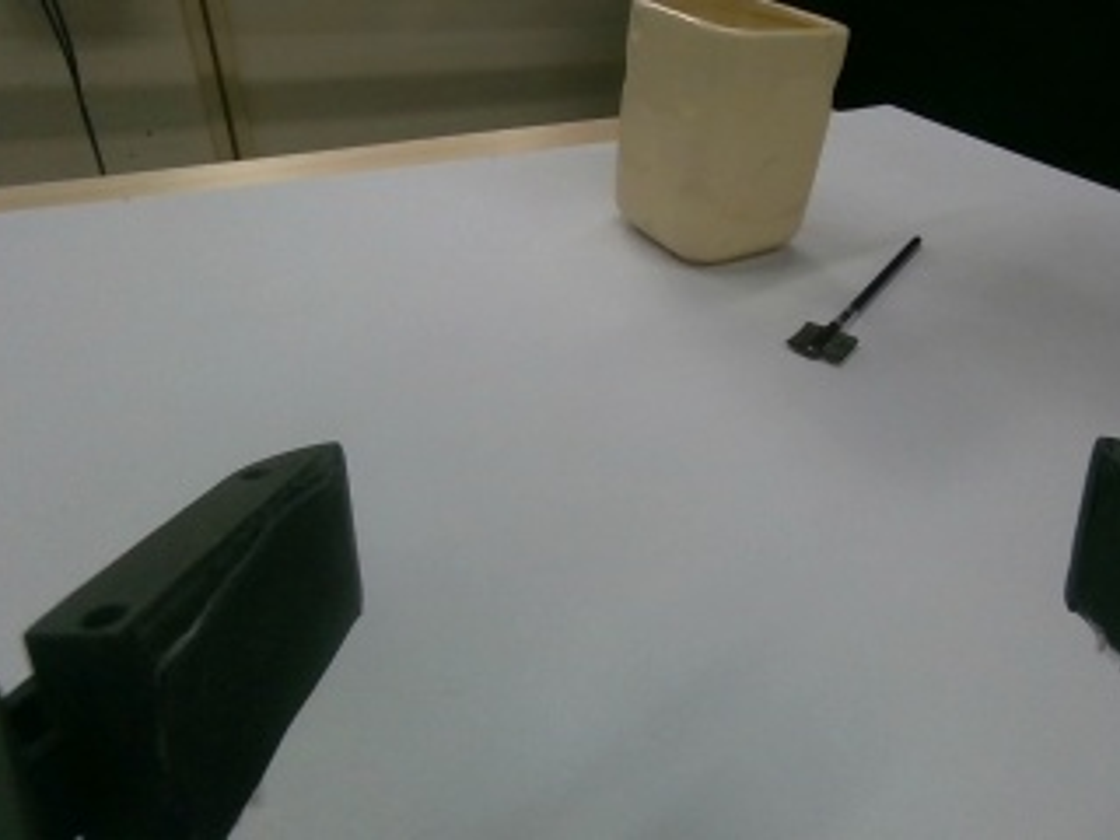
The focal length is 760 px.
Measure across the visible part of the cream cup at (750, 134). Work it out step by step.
Physical size ≈ 9.9 cm
Endpoints: (622, 122), (825, 141)
Apparent size = √((825 − 622)² + (141 − 122)²) = 204 px
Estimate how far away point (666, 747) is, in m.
0.177
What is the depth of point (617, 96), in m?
1.823
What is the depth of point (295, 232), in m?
0.362
